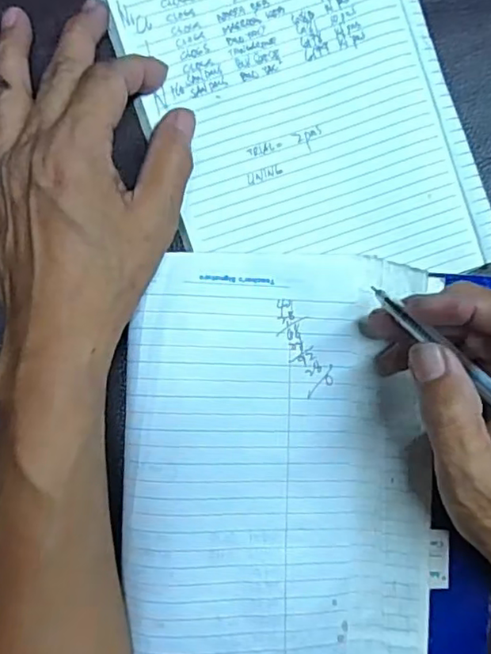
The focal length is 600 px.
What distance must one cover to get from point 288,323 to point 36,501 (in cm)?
13.9

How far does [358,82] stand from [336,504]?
0.21 metres

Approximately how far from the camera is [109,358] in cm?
26.0

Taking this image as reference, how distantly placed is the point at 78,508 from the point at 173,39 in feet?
0.73

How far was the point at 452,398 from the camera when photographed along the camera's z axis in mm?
237

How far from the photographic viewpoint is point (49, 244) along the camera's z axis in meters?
0.24

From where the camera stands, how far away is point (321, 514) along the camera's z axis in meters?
0.29

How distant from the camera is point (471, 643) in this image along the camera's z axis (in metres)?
0.30

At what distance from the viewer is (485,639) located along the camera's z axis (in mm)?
306

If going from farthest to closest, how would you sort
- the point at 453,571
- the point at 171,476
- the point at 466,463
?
1. the point at 453,571
2. the point at 171,476
3. the point at 466,463

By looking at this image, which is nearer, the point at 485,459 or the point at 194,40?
the point at 485,459

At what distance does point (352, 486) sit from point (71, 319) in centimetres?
15.7

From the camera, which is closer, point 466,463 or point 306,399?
point 466,463

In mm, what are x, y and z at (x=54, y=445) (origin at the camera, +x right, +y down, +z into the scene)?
(-78, 48, 239)

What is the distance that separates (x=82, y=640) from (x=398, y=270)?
0.724 ft

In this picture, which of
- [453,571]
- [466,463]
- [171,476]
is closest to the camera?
[466,463]

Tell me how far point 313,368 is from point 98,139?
0.467 feet

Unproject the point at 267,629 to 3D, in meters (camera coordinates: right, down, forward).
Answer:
(0.010, 0.143, 0.277)

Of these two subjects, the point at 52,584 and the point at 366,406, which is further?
the point at 366,406

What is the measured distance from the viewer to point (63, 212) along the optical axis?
0.789 ft

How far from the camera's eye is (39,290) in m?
0.24

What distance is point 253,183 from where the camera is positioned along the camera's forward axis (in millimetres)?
299

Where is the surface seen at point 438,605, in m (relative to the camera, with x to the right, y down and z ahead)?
(0.098, 0.142, 0.302)
